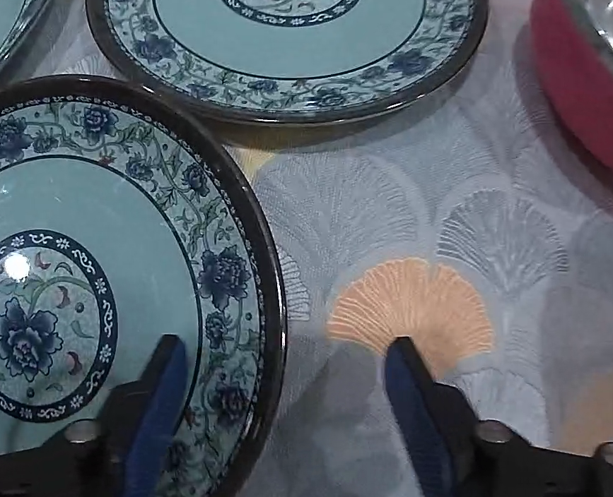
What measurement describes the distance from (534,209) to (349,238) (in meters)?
0.075

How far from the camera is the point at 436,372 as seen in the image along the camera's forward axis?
0.439 ft

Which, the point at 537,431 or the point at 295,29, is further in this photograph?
the point at 295,29

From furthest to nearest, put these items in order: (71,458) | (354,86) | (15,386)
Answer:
(354,86) → (15,386) → (71,458)

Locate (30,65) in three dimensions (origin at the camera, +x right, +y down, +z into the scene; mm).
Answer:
(-121, -81, 151)

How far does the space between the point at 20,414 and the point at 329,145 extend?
14.4 cm

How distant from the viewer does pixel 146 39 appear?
150mm

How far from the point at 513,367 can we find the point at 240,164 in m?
0.119

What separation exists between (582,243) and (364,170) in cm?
9.4

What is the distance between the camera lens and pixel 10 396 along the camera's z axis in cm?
11.8

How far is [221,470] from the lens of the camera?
0.359ft

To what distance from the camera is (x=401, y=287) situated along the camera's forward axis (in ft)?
0.459

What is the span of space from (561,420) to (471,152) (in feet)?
0.350

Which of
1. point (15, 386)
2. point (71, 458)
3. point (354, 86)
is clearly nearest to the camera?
point (71, 458)

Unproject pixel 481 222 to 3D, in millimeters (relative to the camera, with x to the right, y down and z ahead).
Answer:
(63, -9, 147)

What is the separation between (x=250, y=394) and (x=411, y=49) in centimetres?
13.8

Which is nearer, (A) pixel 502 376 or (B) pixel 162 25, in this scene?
(A) pixel 502 376

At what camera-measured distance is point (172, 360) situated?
10.3 centimetres

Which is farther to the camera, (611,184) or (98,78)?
(611,184)

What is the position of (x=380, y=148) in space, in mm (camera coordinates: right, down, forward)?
(27, -36, 152)

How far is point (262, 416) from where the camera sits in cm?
11.2

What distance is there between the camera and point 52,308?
127 millimetres

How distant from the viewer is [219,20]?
160 mm
